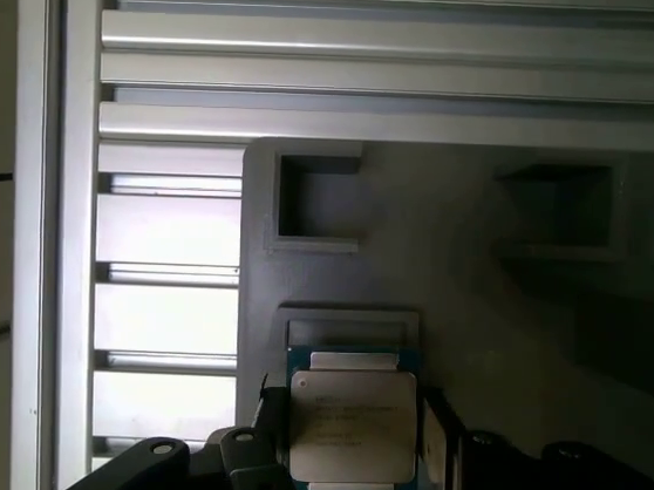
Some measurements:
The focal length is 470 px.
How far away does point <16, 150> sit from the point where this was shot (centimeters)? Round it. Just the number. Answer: 20
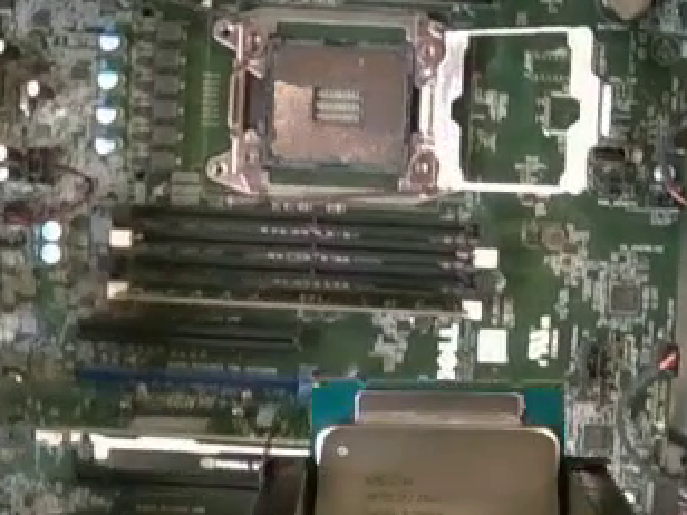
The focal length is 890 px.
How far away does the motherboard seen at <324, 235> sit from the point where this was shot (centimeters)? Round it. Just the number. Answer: 36
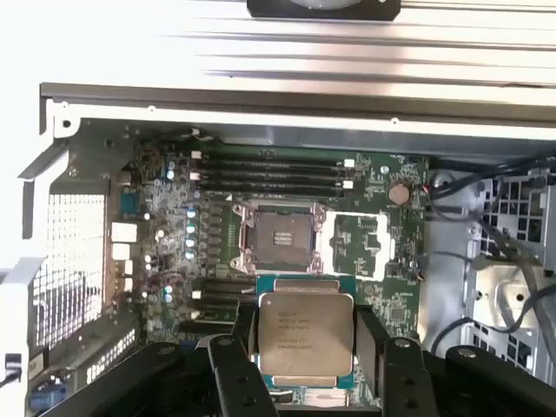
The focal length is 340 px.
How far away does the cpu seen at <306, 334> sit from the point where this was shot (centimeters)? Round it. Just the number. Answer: 15
